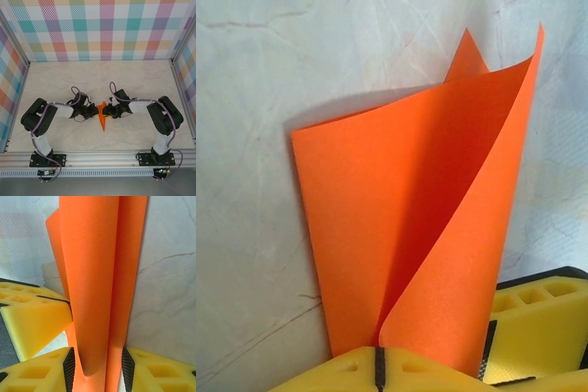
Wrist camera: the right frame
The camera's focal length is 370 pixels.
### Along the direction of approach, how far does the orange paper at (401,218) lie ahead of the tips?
Still 12 mm.

